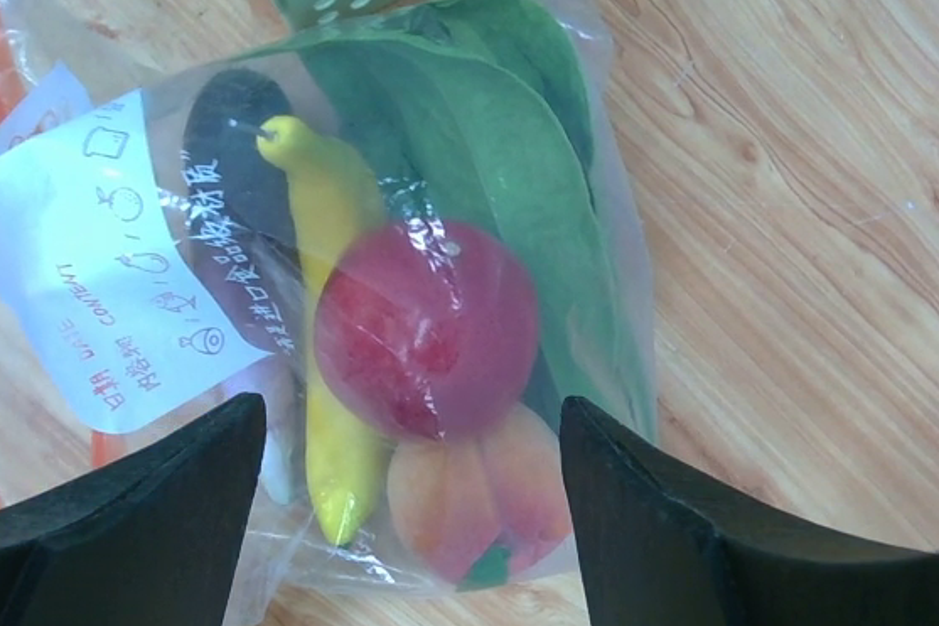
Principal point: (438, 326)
> where's the yellow banana relative to the fingertips? xyz in metres, axes x forward, y right, z up
(0.059, -0.026, 0.059)
